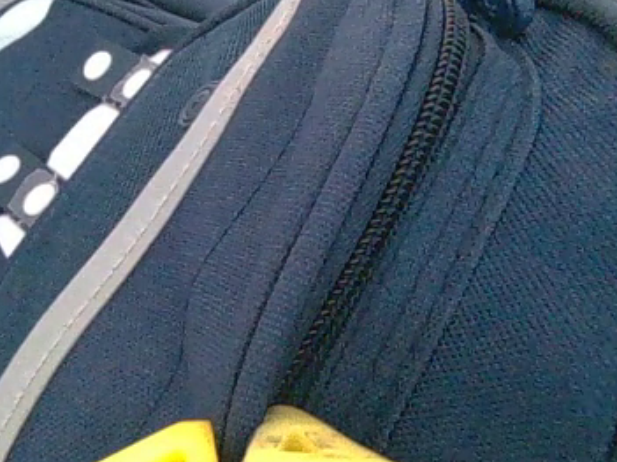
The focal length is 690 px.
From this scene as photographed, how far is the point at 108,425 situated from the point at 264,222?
0.133 feet

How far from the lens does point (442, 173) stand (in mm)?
106

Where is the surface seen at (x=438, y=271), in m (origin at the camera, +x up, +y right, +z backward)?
(-0.006, 0.018, -0.103)

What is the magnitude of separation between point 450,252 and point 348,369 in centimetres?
2.3

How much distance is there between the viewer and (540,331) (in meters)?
0.100

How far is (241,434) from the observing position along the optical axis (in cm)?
8.4

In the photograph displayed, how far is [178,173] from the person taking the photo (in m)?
0.119

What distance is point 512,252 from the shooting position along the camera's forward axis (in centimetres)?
10.5

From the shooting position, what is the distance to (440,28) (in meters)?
0.108

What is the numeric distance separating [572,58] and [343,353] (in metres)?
0.064

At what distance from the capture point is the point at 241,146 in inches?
4.49

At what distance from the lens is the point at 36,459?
0.108 meters

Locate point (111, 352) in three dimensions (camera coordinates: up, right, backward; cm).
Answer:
(-2.0, -3.2, -11.1)

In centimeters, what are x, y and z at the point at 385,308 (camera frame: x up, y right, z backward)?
(-1.1, 1.1, -10.1)

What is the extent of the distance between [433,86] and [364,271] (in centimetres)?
3.0

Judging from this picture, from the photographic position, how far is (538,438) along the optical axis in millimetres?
96

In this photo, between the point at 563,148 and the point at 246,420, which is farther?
the point at 563,148

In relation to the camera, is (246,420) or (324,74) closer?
(246,420)

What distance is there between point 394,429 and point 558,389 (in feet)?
0.073

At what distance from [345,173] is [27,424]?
66 millimetres
